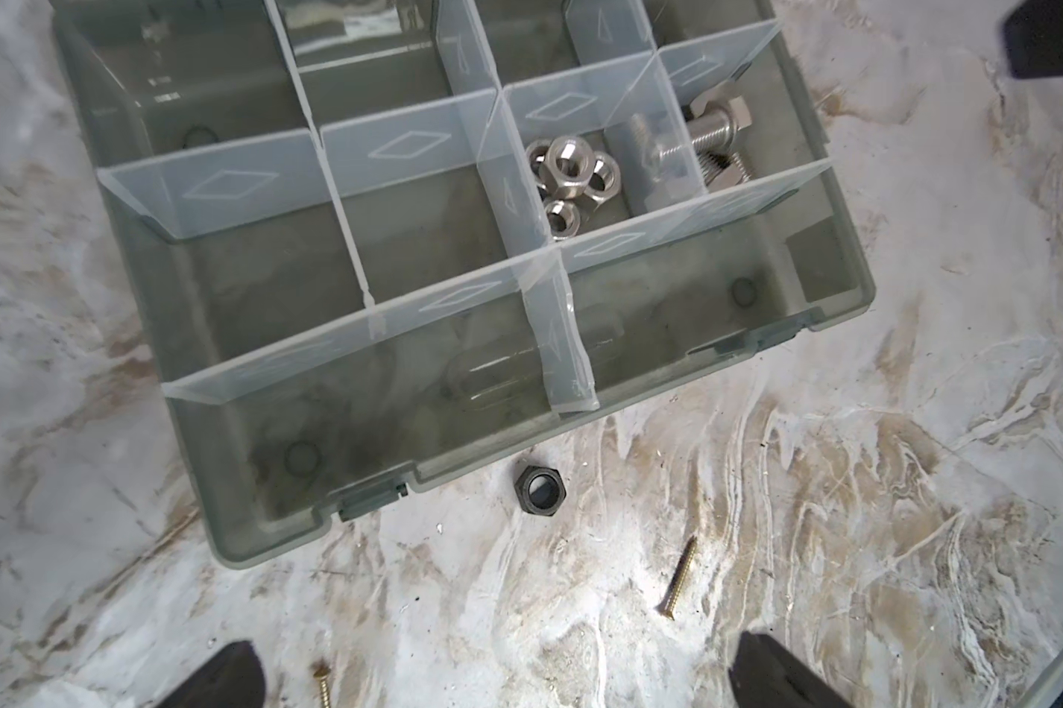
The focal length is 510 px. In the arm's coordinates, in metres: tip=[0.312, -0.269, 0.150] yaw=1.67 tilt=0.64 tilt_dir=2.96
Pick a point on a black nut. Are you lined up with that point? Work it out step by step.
Black nut: at (537, 484)
Going straight down, the gripper lands at: (435, 550)
Gap right in the image ≈ 0.049 m
Gap up in the image ≈ 0.027 m
Image right, in the arm's axes = (cos(yaw), sin(yaw)) = (cos(1.67), sin(1.67)) = (-0.099, 0.995)
Image up, in the arm's axes = (-sin(yaw), cos(yaw)) = (-0.995, -0.099)
Move = gap right × image right + gap up × image up = 0.049 × (-0.099, 0.995) + 0.027 × (-0.995, -0.099) = (-0.032, 0.046) m
Goal = tip + move = (0.312, -0.269) + (-0.032, 0.046) = (0.280, -0.223) m
Length of the move = √((-0.032)² + 0.046²) = 0.056 m
Lined up (within 0.02 m)? 0.056 ≥ 0.02, so no
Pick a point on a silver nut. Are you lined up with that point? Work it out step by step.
Silver nut: at (567, 165)
Going straight down, the gripper lands at: (435, 550)
Gap right in the image ≈ 0.061 m
Gap up in the image ≈ 0.173 m
Image right, in the arm's axes = (cos(yaw), sin(yaw)) = (cos(1.67), sin(1.67)) = (-0.099, 0.995)
Image up, in the arm's axes = (-sin(yaw), cos(yaw)) = (-0.995, -0.099)
Move = gap right × image right + gap up × image up = 0.061 × (-0.099, 0.995) + 0.173 × (-0.995, -0.099) = (-0.178, 0.044) m
Goal = tip + move = (0.312, -0.269) + (-0.178, 0.044) = (0.134, -0.225) m
Length of the move = √((-0.178)² + 0.044²) = 0.183 m
Lined up (within 0.02 m)? 0.183 ≥ 0.02, so no
